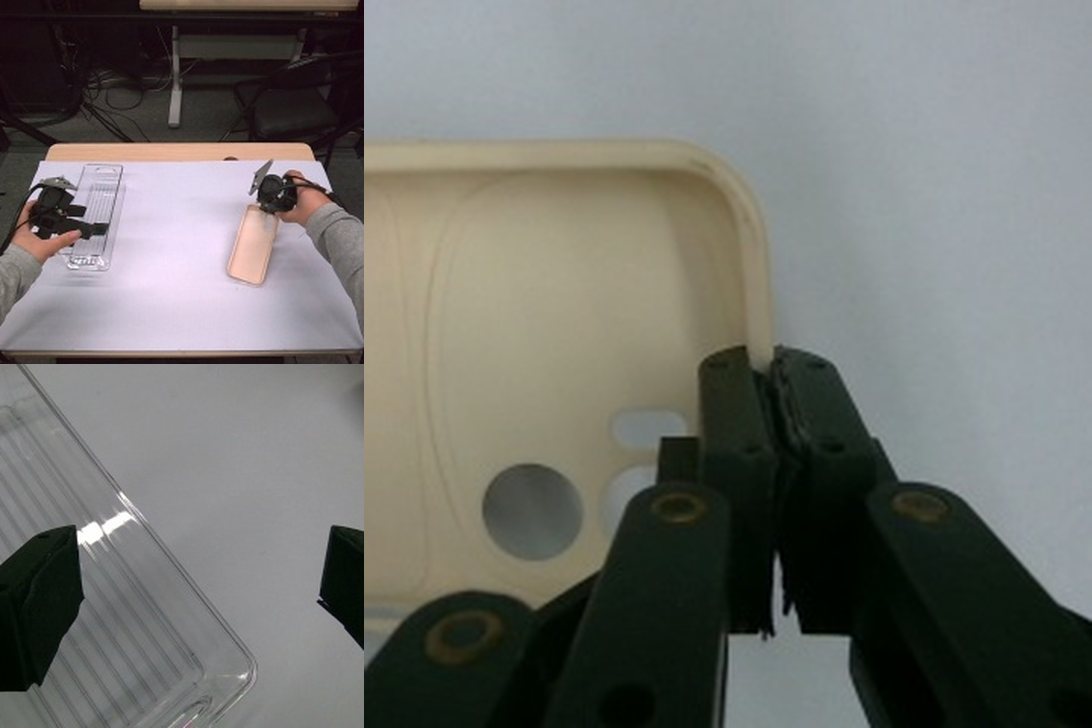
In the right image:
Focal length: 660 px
- Tell me the distance from the viewpoint to the spot at pixel (1083,261).
- 212 millimeters.
- Can you tell if the spot at pixel (938,62) is more than 400 millimeters away from the camera? (yes/no)
- No.
- Okay, the spot at pixel (483,481) versus the spot at pixel (905,259): which one's closer to the camera?
- The spot at pixel (483,481).
- distance camera the spot at pixel (545,259)
- 117 millimeters.
